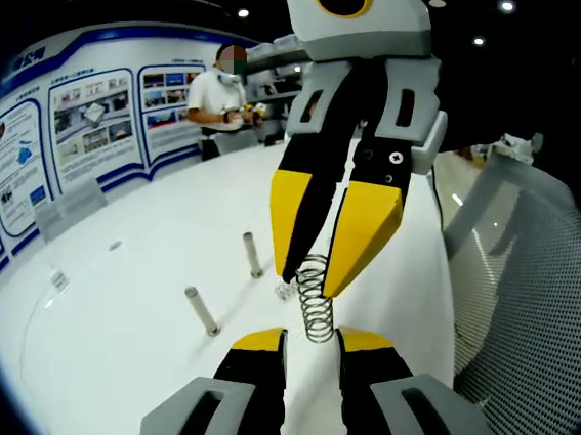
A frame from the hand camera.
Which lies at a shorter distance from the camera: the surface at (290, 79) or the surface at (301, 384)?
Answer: surface at (301, 384)
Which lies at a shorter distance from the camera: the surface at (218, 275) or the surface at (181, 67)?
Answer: surface at (218, 275)
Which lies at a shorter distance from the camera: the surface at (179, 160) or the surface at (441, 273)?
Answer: surface at (441, 273)
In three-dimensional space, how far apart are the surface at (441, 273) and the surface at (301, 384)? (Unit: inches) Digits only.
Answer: 8.3
